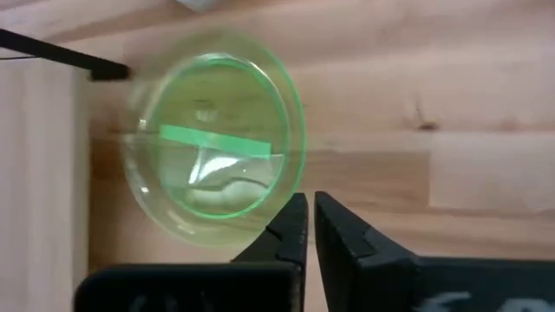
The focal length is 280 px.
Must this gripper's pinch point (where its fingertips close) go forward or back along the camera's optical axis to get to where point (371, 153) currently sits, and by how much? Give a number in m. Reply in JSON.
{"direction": "forward", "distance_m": 0.072}

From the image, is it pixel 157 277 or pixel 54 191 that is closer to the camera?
pixel 157 277

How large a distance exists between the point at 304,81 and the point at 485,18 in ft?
0.355

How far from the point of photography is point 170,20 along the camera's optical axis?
0.230m

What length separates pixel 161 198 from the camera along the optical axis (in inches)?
9.52

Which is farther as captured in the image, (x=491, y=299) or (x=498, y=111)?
(x=498, y=111)

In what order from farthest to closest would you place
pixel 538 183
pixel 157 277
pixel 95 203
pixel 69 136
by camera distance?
1. pixel 95 203
2. pixel 69 136
3. pixel 538 183
4. pixel 157 277

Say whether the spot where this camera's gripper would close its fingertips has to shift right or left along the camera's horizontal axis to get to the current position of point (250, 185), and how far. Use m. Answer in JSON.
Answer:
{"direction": "left", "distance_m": 0.035}

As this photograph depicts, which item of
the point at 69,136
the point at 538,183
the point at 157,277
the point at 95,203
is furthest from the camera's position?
the point at 95,203

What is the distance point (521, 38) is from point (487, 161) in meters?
0.068

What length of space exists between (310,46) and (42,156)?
22.3cm

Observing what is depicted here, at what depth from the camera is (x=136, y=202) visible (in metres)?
0.252

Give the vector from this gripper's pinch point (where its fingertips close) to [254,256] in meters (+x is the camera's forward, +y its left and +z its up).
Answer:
(-0.049, 0.017, -0.003)

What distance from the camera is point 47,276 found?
0.737 ft

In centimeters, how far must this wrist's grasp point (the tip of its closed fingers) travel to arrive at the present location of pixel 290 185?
9.2

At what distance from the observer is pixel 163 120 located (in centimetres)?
23.8

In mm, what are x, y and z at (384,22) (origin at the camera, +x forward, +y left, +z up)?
(174, -63, 83)

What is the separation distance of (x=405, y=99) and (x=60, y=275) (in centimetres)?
28.6

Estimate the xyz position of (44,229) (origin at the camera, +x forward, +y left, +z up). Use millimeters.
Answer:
(223, 191, -58)

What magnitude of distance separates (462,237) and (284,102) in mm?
139

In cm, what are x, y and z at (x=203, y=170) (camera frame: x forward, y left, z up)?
(22.6, 6.4, -1.1)

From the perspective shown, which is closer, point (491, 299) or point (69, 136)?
point (491, 299)

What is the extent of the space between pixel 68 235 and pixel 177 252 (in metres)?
0.082

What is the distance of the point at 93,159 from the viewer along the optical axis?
0.269 m

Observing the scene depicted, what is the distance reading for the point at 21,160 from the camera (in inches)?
8.97

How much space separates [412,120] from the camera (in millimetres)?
172

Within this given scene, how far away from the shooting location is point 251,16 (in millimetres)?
205
